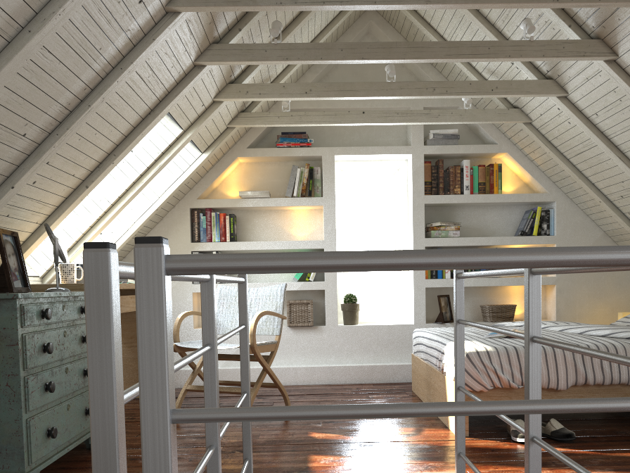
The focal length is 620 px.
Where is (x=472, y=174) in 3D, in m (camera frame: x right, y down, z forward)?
(1.24, -0.48, 4.96)

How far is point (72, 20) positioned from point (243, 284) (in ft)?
3.41

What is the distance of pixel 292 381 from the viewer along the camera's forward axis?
471 centimetres

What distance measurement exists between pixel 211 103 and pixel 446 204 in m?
2.07

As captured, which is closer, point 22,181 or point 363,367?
point 22,181

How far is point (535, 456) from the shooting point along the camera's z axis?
1474 millimetres

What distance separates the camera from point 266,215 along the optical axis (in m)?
5.08

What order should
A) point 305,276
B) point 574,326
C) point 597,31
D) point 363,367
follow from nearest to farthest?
point 597,31 → point 574,326 → point 363,367 → point 305,276

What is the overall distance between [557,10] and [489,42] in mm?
401

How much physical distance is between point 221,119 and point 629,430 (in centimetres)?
305

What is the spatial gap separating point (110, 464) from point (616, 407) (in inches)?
23.5

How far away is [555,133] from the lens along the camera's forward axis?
14.1 ft

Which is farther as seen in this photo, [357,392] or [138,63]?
[357,392]

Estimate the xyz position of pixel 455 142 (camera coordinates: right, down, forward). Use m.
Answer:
(1.10, -0.72, 4.95)

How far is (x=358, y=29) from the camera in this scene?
16.4 feet

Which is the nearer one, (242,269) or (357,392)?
(242,269)

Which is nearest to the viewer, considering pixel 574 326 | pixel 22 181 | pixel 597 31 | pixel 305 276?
pixel 22 181

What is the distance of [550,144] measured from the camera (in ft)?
14.6

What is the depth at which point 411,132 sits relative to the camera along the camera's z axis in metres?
4.94

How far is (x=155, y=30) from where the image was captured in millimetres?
2637

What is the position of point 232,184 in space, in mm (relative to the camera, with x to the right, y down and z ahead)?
(-665, -413, 5104)

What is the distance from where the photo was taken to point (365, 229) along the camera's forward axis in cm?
524

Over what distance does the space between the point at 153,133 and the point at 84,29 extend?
4.97 ft
